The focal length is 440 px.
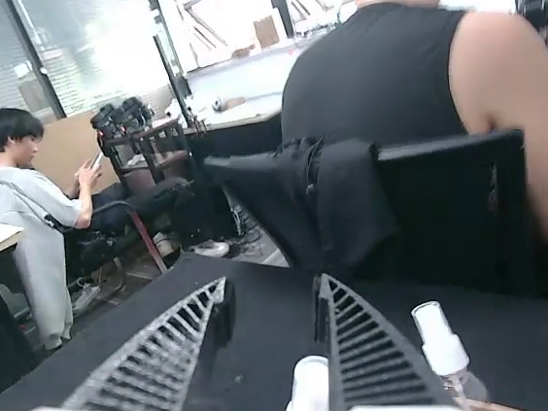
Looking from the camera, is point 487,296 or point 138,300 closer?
point 487,296

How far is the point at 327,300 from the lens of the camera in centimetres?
11.6

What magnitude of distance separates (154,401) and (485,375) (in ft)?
1.126

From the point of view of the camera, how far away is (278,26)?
2719mm

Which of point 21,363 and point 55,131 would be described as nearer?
point 21,363

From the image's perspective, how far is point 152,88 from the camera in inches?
137.46

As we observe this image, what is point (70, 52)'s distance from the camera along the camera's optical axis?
3146 mm

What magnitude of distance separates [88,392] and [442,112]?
489 mm

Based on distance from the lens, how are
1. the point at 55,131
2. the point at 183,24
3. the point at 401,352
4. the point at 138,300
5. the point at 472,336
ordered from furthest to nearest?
the point at 183,24 → the point at 55,131 → the point at 138,300 → the point at 472,336 → the point at 401,352

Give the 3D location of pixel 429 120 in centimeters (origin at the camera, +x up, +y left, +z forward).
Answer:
(9.7, -17.9, 50.2)

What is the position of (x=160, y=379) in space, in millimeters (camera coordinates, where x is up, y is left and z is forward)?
(-36, 23, 90)

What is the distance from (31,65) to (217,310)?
342.1 centimetres

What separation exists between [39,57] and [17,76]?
0.194 metres

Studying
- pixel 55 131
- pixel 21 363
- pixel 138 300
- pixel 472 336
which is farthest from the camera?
pixel 55 131

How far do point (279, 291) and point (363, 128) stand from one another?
8.91 inches

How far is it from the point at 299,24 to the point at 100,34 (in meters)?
1.536

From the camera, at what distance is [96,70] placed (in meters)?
3.257

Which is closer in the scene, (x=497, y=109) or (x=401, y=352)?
(x=401, y=352)

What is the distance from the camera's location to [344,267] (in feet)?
1.788

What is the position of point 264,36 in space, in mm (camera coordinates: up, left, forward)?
(1062, 57, 2788)

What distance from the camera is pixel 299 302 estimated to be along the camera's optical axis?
0.497m

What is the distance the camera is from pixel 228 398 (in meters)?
0.411

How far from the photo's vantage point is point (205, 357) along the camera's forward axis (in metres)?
0.102
